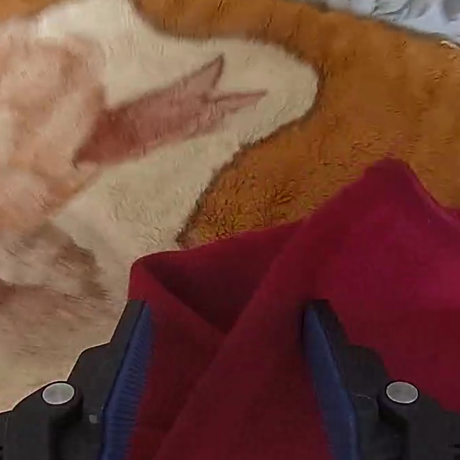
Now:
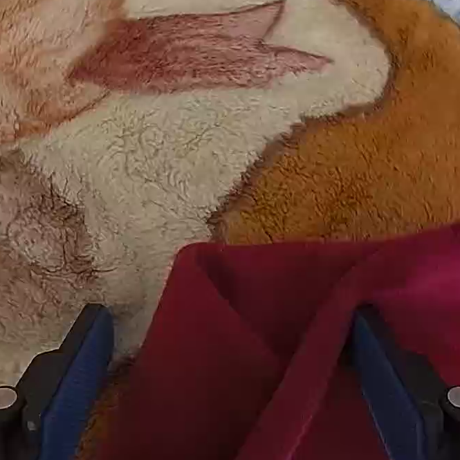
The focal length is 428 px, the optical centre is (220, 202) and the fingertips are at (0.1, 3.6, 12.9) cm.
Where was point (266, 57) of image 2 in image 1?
[209, 107]
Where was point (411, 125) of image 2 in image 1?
[342, 121]
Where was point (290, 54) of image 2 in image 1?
[229, 98]
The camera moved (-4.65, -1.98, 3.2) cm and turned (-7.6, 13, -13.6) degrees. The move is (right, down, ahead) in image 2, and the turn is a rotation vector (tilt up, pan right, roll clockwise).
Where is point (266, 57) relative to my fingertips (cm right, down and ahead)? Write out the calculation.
Same point in image 1: (209, 107)
Lens distortion: small
Corrected for the turn = (209, 107) rotated by (7.6, -13, 13.6) degrees = (140, 30)
Disparity in x = 140 - 266 = -126 px
Pixels from centre = 140 - 220 = -80 px
Depth = (focal length · move right - pixels from centre · move ahead) / disparity = (428 · (-4.65) - (-80) · 3.2) / (-126) = (-1990.2 - (-256)) / (-126) = -1734.2 / (-126) = 13.8 cm
Right of the camera ≈ 1.5 cm
Down from the camera ≈ -4.9 cm
From the fingertips = (right, down, depth) - fingertips = (1.5, -4.9, 13.8) - (0.1, 3.6, 12.9) = (1.4, -8.5, 0.9) cm
Between the fingers? no
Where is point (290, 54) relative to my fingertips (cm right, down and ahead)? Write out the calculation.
Same point in image 1: (229, 98)
Lens distortion: small
Corrected for the turn = (229, 98) rotated by (7.6, -13, 13.6) degrees = (163, 27)
Disparity in x = 163 - 290 = -127 px
Pixels from centre = 163 - 220 = -57 px
Depth = (focal length · move right - pixels from centre · move ahead) / disparity = (428 · (-4.65) - (-57) · 3.2) / (-127) = (-1990.2 - (-182.4)) / (-127) = -1807.8 / (-127) = 14.2 cm
Right of the camera ≈ 2.5 cm
Down from the camera ≈ -5.2 cm
From the fingertips = (right, down, depth) - fingertips = (2.5, -5.2, 14.2) - (0.1, 3.6, 12.9) = (2.4, -8.8, 1.3) cm
Between the fingers? no
